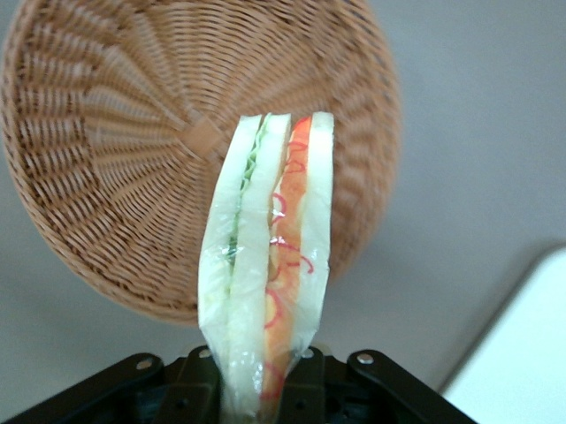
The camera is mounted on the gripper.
As the crow flies, the surface at x=401, y=42 to the wrapped triangular white-bread sandwich @ x=270, y=265 is 9.3 in.
The Euclidean distance from the surface at x=164, y=261 to the surface at x=399, y=374 measures 9.7 in.
Along the camera's viewing axis, the surface at x=435, y=29 is 10.3 in out.
Measured from the camera, the wrapped triangular white-bread sandwich @ x=270, y=265 is 4.6 in away.
As the crow flies, the surface at x=27, y=321 to the surface at x=226, y=407 is 14.3 in.
The surface at x=226, y=407 has a depth from the camera of 4.0 in.
A string stretched from the surface at x=435, y=29 to the surface at x=201, y=66 would measure 7.3 in.
From the camera's viewpoint, the farther of the surface at x=401, y=42 and the surface at x=399, y=374 is the surface at x=401, y=42.
